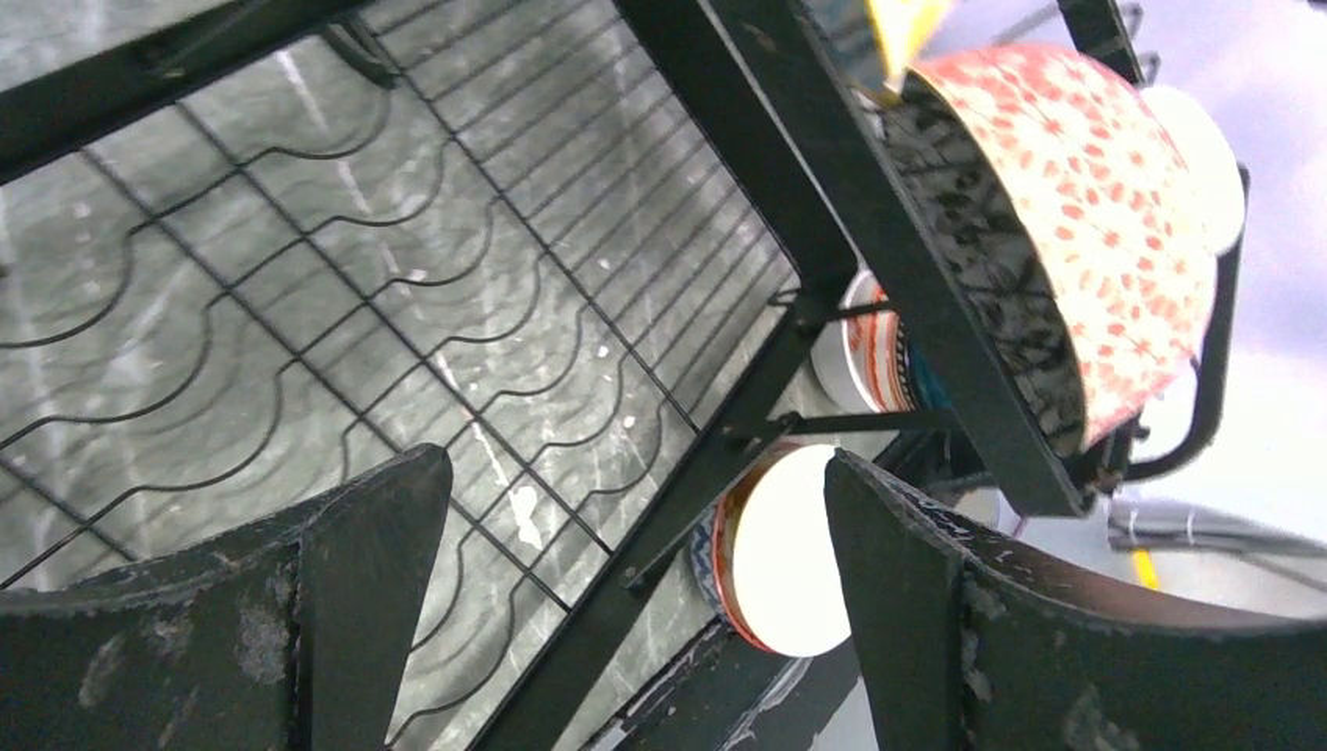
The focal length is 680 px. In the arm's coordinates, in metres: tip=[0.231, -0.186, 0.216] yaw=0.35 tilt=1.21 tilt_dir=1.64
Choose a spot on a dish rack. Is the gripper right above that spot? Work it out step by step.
Dish rack: pixel (642, 180)
Going straight down, the gripper lands at: (380, 496)
Error right in the image ≈ 0.136 m
Error up in the image ≈ 0.203 m
Image right, in the arm's axes = (cos(yaw), sin(yaw)) = (cos(0.35), sin(0.35)) = (0.939, 0.343)
Image up, in the arm's axes = (-sin(yaw), cos(yaw)) = (-0.343, 0.939)
Move = error right * image right + error up * image up = 0.136 * (0.939, 0.343) + 0.203 * (-0.343, 0.939) = (0.058, 0.237) m
Goal = tip + move = (0.231, -0.186) + (0.058, 0.237) = (0.289, 0.051) m
Distance to move = sqrt(0.058^2 + 0.237^2) = 0.244 m
Lined up (within 0.02 m)? 0.244 >= 0.02, so no
